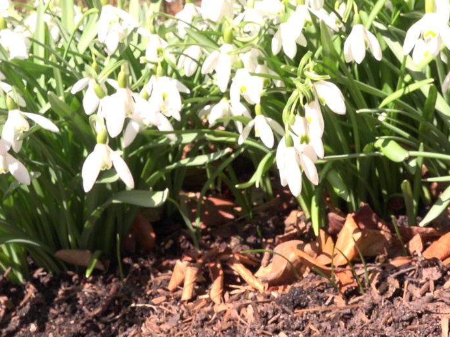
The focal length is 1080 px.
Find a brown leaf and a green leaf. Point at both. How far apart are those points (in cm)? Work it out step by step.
Brown leaf: at (78, 257), depth ≈ 68.4 cm
Green leaf: at (140, 198), depth ≈ 63.5 cm
Gap in the image plane ≈ 5.9 cm
Depth gap = 68.4 − 63.5 = 4.9 cm
Straight-line distance = √(gap in the image plane² + depth gap²) = √(5.9² + 4.9²) = 7.7 cm
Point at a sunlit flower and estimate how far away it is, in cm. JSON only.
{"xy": [103, 164], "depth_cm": 56.9}
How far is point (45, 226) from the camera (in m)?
0.681
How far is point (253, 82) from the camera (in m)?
0.575
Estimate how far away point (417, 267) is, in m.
0.611
